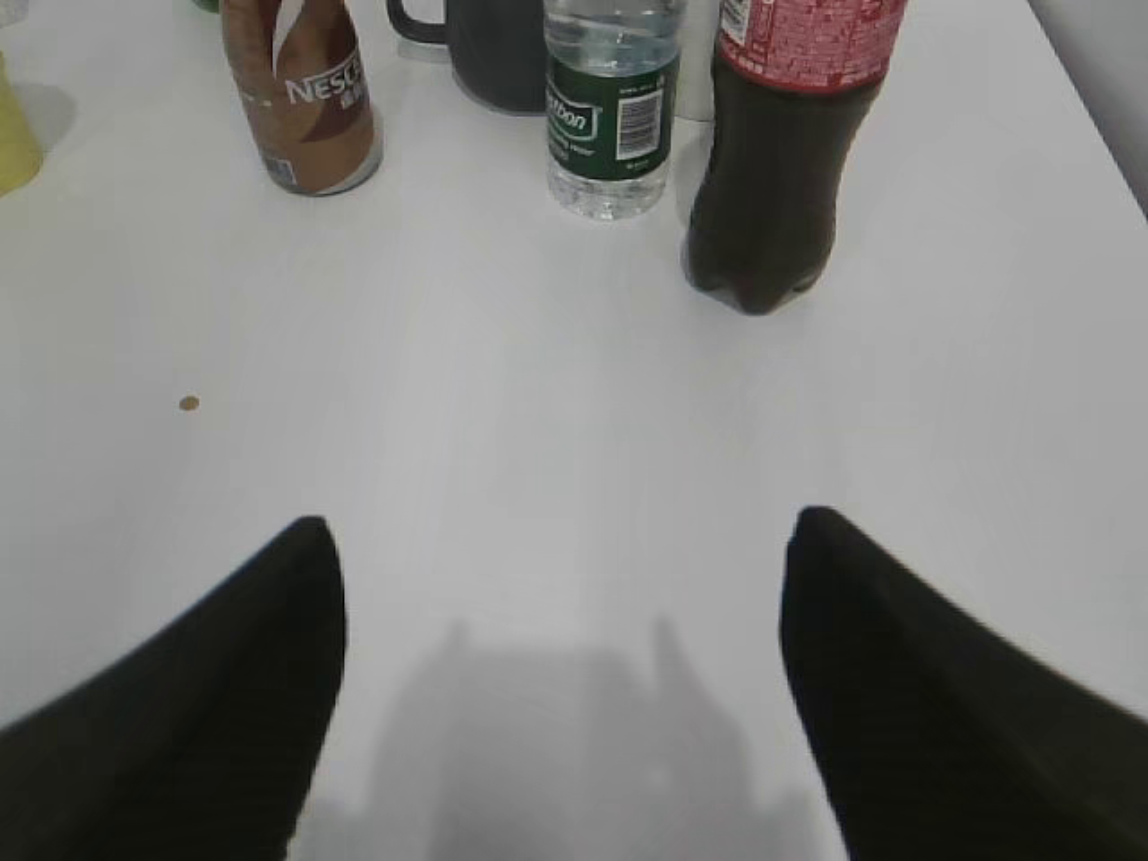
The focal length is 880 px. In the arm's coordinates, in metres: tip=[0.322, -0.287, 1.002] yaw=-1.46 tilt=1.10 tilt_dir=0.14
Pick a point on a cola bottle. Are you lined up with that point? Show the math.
Cola bottle: at (790, 144)
Going straight down, the gripper lands at: (596, 842)
Offset right in the picture: about 0.074 m
Offset up in the picture: about 0.195 m
Picture right, in the arm's axes = (cos(yaw), sin(yaw)) = (cos(-1.46), sin(-1.46)) = (0.111, -0.994)
Picture up, in the arm's axes = (-sin(yaw), cos(yaw)) = (0.994, 0.111)
Move = offset right * picture right + offset up * picture up = 0.074 * (0.111, -0.994) + 0.195 * (0.994, 0.111) = (0.202, -0.052) m
New position = tip + move = (0.322, -0.287) + (0.202, -0.052) = (0.524, -0.339) m
Distance to move = sqrt(0.202^2 + (-0.052)^2) = 0.209 m
Lined up (within 0.02 m)? 0.209 >= 0.02, so no
